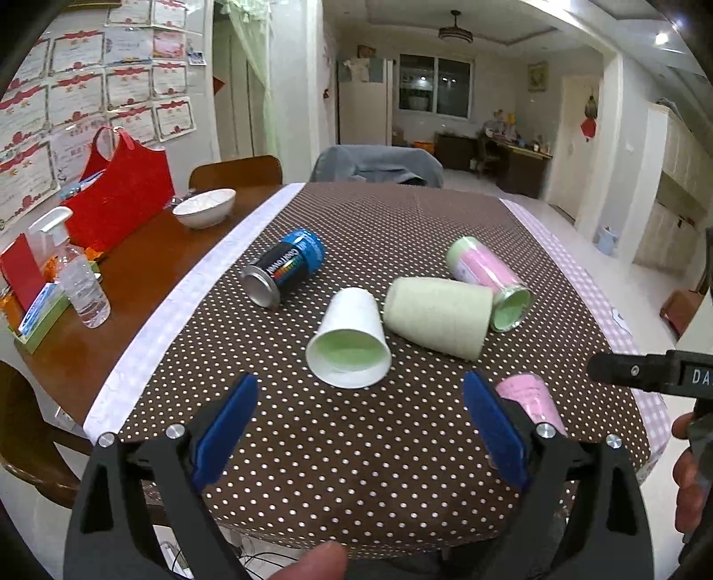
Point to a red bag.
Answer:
[120,200]

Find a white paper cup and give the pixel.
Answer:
(351, 338)

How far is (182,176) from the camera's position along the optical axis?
106.4cm

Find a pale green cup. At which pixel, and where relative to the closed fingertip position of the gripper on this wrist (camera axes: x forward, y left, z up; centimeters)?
(439, 316), offset (12.3, -7.8, 1.8)

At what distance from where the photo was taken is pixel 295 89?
1.79 m

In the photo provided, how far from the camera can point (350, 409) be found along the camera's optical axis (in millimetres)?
237

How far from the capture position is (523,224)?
602mm

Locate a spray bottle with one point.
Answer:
[80, 285]

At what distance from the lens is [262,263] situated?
31.5cm

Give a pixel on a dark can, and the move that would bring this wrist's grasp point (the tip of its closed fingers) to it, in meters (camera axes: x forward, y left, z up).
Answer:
(285, 270), offset (0.194, 0.089, 0.071)

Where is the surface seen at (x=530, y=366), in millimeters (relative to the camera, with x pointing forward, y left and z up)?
(267, -200, -78)

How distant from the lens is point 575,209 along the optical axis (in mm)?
2805

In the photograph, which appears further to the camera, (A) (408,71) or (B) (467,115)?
(B) (467,115)

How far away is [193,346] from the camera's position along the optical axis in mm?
289

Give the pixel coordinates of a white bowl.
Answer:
[205, 207]

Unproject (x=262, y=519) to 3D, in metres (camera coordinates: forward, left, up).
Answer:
(0.152, 0.074, -0.170)

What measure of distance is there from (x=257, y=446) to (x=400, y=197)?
65.8 centimetres

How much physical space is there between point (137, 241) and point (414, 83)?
5126 mm

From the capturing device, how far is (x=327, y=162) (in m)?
0.97

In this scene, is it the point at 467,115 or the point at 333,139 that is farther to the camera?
the point at 467,115

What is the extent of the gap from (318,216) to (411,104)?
4.89 meters

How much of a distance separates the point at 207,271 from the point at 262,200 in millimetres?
365

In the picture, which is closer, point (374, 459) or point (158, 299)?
point (374, 459)
